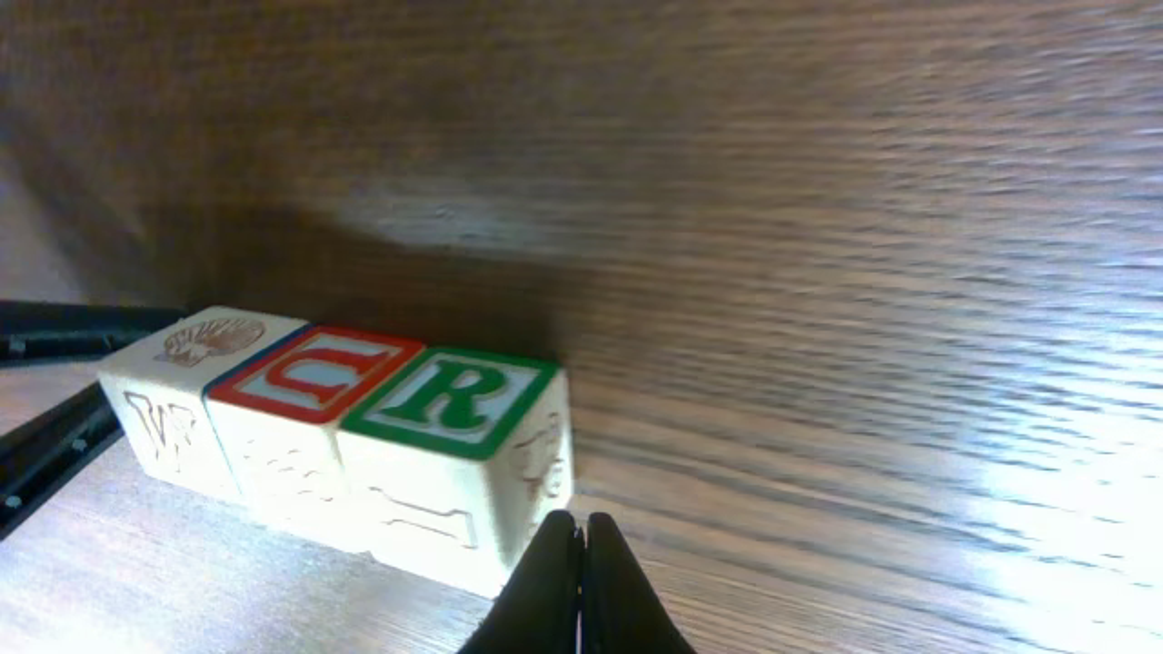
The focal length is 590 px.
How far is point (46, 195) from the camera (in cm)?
14.9
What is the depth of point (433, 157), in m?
0.102
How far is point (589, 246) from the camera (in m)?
0.098
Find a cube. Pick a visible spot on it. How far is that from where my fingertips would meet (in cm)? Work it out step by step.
Where the fingertips would meet: at (575, 541), depth ≈ 9.5 cm
Cube: at (455, 436), depth ≈ 9.3 cm
Forward = object depth - fingertip depth = 9.3 - 9.5 = -0.2 cm
Right of the fingertips ≈ -1.9 cm
Down from the fingertips ≈ -1.7 cm
Distance = √(forward² + right² + down²) = √((-0.2)² + (-1.9)² + (-1.7)²) = 2.6 cm
